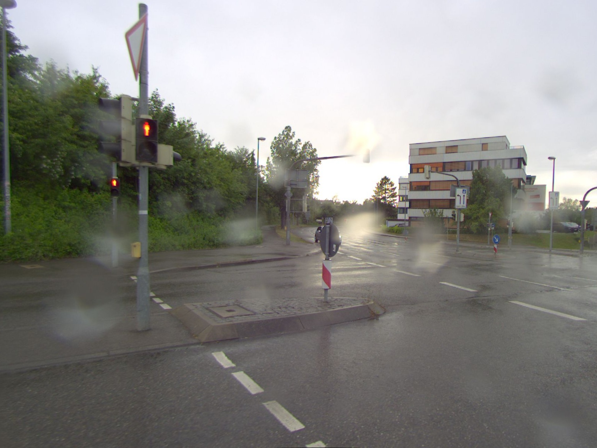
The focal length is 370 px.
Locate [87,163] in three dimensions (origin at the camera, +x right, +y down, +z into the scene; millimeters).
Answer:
(-9995, -2767, 18156)

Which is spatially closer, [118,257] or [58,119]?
[118,257]

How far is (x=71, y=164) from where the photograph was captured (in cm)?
1764

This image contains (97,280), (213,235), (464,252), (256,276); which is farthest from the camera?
(464,252)

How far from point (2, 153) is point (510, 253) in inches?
1057

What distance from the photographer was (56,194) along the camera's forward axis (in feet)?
52.5

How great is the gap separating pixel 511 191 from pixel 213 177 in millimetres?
45802

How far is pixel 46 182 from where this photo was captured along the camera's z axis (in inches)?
671

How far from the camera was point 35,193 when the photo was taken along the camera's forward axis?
16547 millimetres

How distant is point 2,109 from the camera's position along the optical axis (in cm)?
1256

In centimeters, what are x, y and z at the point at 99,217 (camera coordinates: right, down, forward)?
(-855, -27, 1637)

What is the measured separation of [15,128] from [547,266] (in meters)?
23.3

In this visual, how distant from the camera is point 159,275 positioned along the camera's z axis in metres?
10.6

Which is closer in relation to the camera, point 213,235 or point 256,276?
point 256,276

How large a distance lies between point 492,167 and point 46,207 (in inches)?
2151

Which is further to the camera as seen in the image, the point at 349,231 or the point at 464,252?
the point at 464,252

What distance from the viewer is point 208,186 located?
27.5 meters

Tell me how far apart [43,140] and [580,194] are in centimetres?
3942

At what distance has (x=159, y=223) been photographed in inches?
791

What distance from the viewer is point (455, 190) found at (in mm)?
27351

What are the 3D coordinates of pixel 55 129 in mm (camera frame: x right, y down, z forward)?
(-10257, -3857, 16259)

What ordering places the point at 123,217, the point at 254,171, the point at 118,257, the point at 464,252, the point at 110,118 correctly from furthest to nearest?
1. the point at 254,171
2. the point at 464,252
3. the point at 123,217
4. the point at 118,257
5. the point at 110,118

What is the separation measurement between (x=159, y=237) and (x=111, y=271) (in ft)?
21.3
